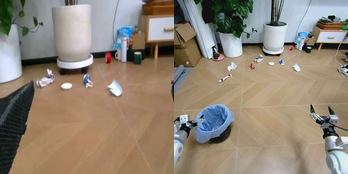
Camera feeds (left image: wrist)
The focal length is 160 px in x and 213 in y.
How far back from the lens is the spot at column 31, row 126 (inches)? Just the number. 37.0
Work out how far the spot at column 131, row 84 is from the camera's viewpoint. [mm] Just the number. 1347
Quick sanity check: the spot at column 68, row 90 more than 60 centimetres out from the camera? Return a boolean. True
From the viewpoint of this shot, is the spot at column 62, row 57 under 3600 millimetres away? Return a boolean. True
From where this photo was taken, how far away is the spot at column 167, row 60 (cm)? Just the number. 183.0
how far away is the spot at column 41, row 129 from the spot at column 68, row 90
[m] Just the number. 0.460
